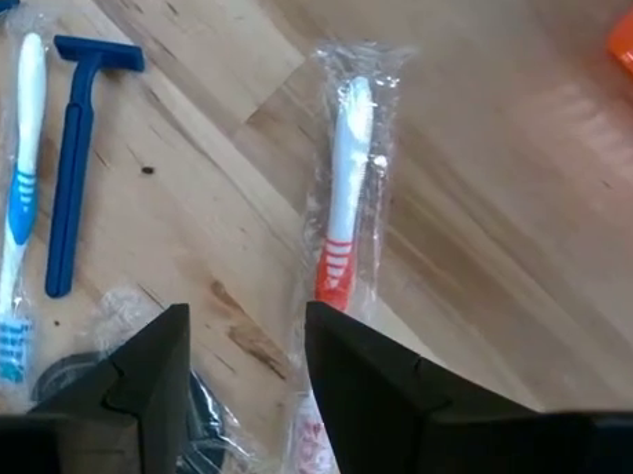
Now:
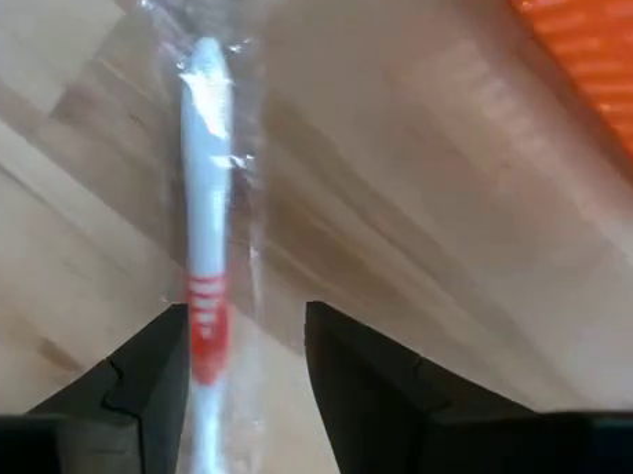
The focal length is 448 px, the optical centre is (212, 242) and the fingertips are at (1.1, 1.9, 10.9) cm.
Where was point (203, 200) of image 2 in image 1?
[343, 183]
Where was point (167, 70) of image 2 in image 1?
[330, 98]
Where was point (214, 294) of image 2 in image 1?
[344, 254]
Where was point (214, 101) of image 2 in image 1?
[360, 116]
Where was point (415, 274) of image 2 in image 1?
[514, 270]
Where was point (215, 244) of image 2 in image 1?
[349, 217]
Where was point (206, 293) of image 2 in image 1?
[338, 253]
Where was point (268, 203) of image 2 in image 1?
[393, 198]
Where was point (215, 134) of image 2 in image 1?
[358, 138]
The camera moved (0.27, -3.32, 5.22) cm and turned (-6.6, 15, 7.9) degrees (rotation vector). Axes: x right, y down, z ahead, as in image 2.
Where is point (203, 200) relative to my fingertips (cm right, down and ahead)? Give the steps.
Match in image 1: (343, 183)
Lens distortion: small
Corrected for the turn = (343, 183) rotated by (6.6, -15, -7.9) degrees = (211, 123)
Shift in y = 123 - 200 = -77 px
Pixels from centre = 123 - 242 = -119 px
Depth = (focal length * move down - pixels from centre * move ahead) / shift = (448 * (-3.32) - (-119) * 5.22) / (-77) = (-1487.36 - (-621.18)) / (-77) = -866.18 / (-77) = 11.2 cm
Right of the camera = (x - centre x) * depth / focal length = (203 - 212) * 11.2 / 448 = -0.2 cm
Down from the camera = (y - centre y) * depth / focal length = (200 - 242) * 11.2 / 448 = -1.1 cm
From the fingertips = (right, down, depth) - fingertips = (-0.2, -1.1, 11.2) - (1.1, 1.9, 10.9) = (-1.3, -3.0, 0.3) cm
Is that point where the fingertips would close? no
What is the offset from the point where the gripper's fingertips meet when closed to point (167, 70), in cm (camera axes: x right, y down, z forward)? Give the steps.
Match in image 1: (330, 98)
Lens distortion: small
Corrected for the turn = (330, 98) rotated by (6.6, -15, -7.9) degrees = (188, 36)
Shift in y = 36 - 70 = -34 px
Pixels from centre = 36 - 242 = -206 px
Depth = (focal length * move down - pixels from centre * move ahead) / shift = (448 * (-3.32) - (-206) * 5.22) / (-34) = (-1487.36 - (-1075.32)) / (-34) = -412.04 / (-34) = 12.1 cm
Right of the camera = (x - centre x) * depth / focal length = (167 - 212) * 12.1 / 448 = -1.2 cm
Down from the camera = (y - centre y) * depth / focal length = (70 - 242) * 12.1 / 448 = -4.6 cm
From the fingertips = (right, down, depth) - fingertips = (-1.2, -4.6, 12.1) - (1.1, 1.9, 10.9) = (-2.3, -6.5, 1.2) cm
Is that point where the fingertips would close? no
